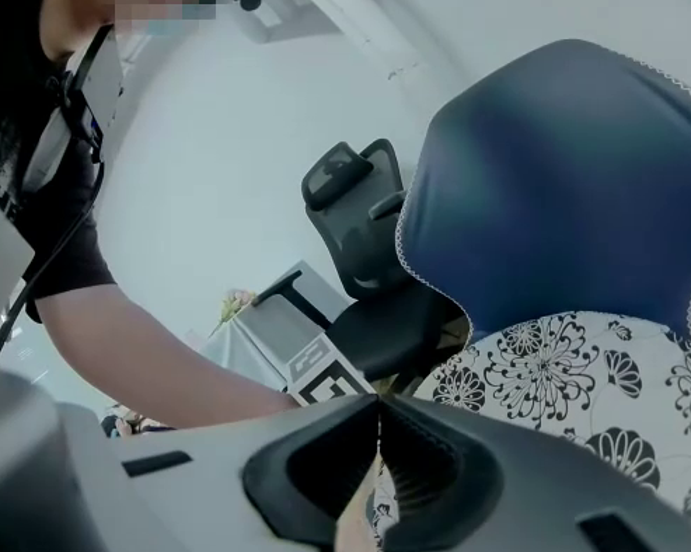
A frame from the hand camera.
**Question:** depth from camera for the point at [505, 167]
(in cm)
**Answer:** 21.4 centimetres

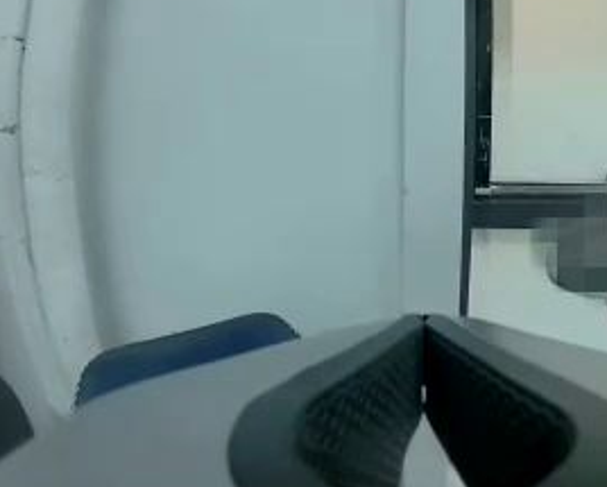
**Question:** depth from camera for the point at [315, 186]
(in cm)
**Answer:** 57.9 centimetres

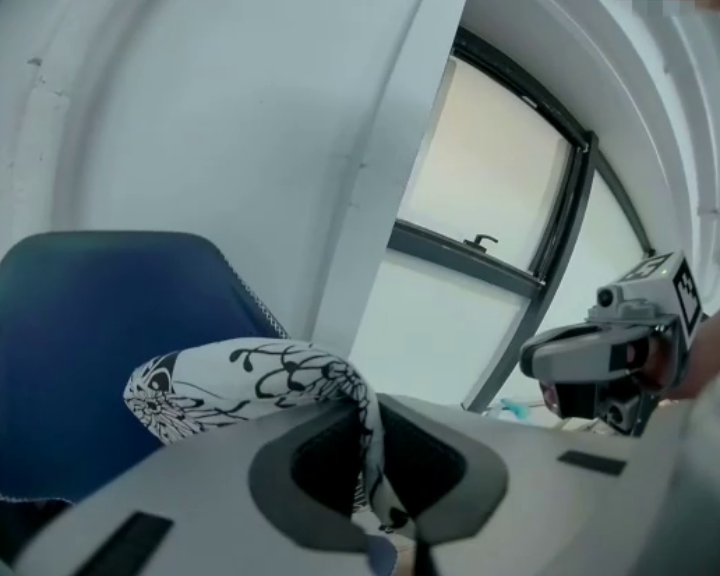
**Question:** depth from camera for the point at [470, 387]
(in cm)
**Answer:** 107.5 centimetres

